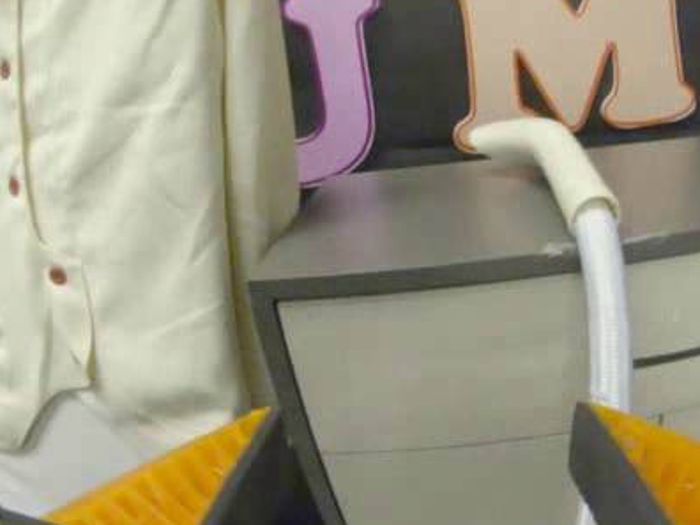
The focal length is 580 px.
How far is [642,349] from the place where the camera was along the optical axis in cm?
36.1

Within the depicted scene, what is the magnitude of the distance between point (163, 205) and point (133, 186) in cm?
2.8

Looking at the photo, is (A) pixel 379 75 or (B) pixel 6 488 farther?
(A) pixel 379 75

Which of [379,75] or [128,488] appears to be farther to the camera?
[379,75]

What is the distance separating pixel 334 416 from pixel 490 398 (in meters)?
0.107

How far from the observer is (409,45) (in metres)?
0.690

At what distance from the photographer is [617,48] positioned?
654 millimetres

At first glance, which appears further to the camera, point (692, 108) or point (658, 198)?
point (692, 108)

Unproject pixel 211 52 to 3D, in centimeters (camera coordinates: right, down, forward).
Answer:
(-10.0, -16.1, 36.6)

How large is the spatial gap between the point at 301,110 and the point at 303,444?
0.523 metres

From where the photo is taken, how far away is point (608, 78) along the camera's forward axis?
67.6 centimetres

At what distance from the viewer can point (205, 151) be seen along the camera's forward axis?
0.378 m

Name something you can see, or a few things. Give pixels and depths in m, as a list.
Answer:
- dark curved handle (692,347): 0.360 m
- grey cabinet (456,412): 0.385 m
- white ribbed hose (603,306): 0.299 m
- cream button-up shirt (83,114): 0.375 m

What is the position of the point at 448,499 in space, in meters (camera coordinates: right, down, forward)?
(0.070, 0.218, 0.422)

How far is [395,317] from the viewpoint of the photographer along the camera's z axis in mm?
357

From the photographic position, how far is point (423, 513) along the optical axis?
0.430 metres

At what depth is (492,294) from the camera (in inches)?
13.71

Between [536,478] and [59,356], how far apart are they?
1.279 ft
